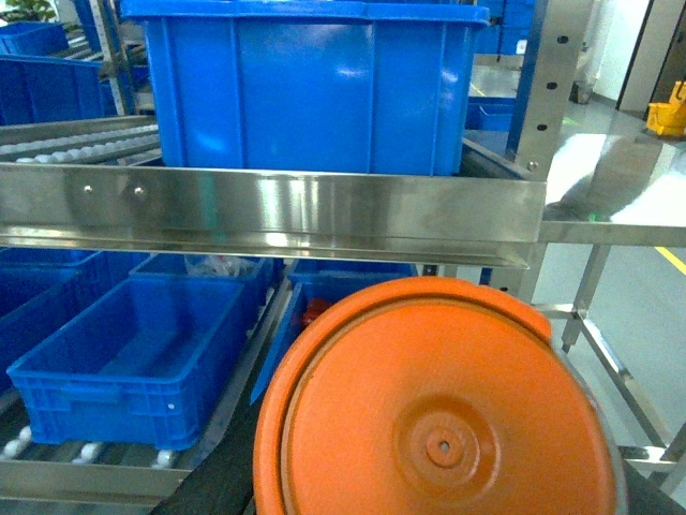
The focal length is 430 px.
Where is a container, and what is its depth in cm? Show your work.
Location: (323, 86)
Edges: (152, 83), (468, 89)
Size in the image = √((468 − 152)² + (89 − 83)²) = 316 px
Actual size ≈ 31.7 cm
Depth = focal length × actual size ÷ size in the image = 430 × 31.7 ÷ 316 = 43.1 cm
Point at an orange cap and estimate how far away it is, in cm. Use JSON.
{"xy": [424, 399], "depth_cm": 7.8}
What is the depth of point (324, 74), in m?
0.417
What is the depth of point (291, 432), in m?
0.069
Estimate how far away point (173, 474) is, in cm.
75.1
